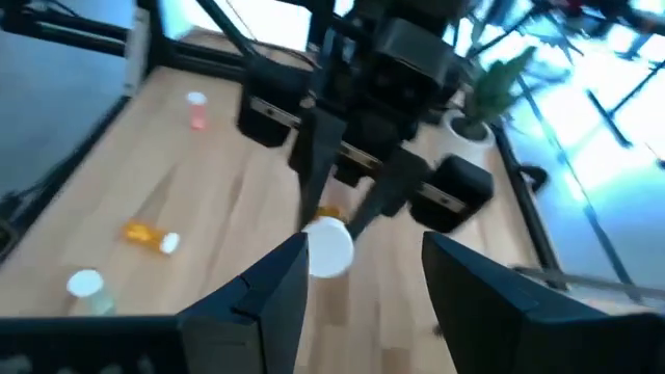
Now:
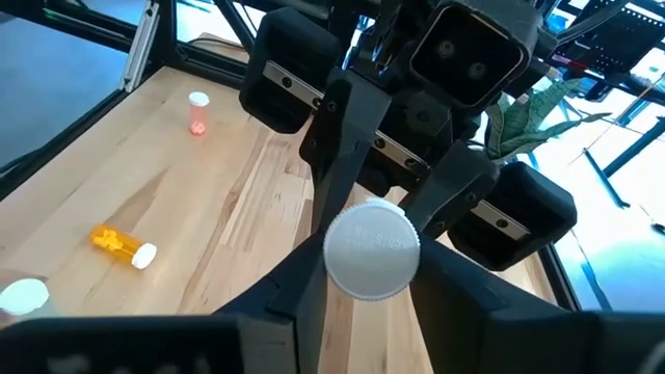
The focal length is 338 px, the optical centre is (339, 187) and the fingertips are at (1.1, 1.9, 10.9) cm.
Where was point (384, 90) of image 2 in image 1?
[342, 115]
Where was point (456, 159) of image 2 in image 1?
[398, 163]
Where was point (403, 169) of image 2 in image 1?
[366, 167]
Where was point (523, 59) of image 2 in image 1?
[435, 86]
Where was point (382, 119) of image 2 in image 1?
[342, 137]
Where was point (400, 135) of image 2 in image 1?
[360, 143]
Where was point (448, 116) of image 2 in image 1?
[391, 128]
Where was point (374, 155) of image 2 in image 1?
[344, 159]
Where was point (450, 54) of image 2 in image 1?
[386, 84]
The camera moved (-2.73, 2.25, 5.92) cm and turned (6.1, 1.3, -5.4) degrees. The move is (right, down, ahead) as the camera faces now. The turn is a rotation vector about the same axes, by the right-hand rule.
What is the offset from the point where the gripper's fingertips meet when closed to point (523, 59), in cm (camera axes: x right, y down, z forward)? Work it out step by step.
Match in image 1: (435, 86)
Lens distortion: small
Without the rotation = (435, 86) rotated by (-6.1, -1.3, 5.4) degrees = (432, 133)
Disparity in x = 432 - 523 = -91 px
Pixels from centre = 432 - 339 = 93 px
Depth = (focal length × move right - pixels from centre × move ahead) / disparity = (338 × (-2.73) - 93 × 5.92) / (-91) = (-922.74 - 550.56) / (-91) = -1473.3 / (-91) = 16.2 cm
Right of the camera = (x - centre x) × depth / focal length = (523 - 339) × 16.2 / 338 = 8.8 cm
Down from the camera = (y - centre y) × depth / focal length = (59 - 187) × 16.2 / 338 = -6.1 cm
Offset = (right, down, depth) - fingertips = (8.8, -6.1, 16.2) - (1.1, 1.9, 10.9) = (7.7, -8.0, 5.3) cm
Would the fingertips close on that exact spot? no
